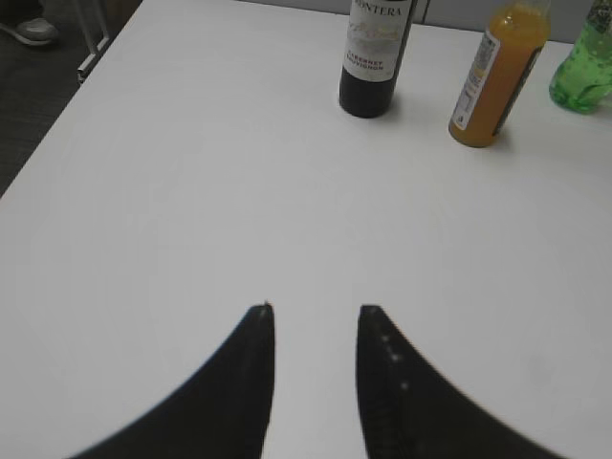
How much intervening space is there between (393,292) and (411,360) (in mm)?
312

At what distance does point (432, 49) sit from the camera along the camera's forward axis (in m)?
0.636

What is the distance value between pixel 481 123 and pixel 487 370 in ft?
0.846

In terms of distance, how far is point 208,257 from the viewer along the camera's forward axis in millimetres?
410

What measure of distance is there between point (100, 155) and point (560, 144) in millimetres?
494

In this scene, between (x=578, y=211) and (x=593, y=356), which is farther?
(x=578, y=211)

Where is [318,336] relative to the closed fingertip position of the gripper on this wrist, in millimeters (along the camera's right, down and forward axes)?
(6, 61, 247)

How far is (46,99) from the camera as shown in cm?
174.7

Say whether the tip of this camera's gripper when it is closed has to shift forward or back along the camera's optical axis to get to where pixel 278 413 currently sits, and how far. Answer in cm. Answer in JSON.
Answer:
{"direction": "forward", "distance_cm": 20.9}

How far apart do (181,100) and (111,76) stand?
10.2 centimetres

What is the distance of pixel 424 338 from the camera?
36.9 cm

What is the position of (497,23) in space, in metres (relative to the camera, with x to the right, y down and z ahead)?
(0.171, -0.174, 0.428)

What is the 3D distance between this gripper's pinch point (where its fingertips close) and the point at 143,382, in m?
0.266

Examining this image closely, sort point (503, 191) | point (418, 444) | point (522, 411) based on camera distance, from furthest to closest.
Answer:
point (503, 191) > point (522, 411) > point (418, 444)

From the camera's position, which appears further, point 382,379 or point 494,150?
point 494,150

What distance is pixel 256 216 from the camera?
1.448 feet

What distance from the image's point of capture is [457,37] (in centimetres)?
65.8

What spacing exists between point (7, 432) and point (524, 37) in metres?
0.507

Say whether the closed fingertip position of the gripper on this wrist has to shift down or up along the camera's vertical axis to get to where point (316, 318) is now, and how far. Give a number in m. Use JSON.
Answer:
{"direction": "down", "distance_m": 0.050}

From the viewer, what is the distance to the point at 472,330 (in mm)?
375

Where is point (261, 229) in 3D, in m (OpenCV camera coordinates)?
(-0.044, 0.012, 0.433)

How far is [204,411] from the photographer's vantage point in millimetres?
73

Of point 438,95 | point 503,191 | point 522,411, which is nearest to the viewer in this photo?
point 522,411

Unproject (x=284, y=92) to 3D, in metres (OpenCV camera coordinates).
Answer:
(-0.029, -0.149, 0.566)

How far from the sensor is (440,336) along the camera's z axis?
371mm

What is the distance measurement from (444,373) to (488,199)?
192 mm

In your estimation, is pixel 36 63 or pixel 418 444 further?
pixel 36 63
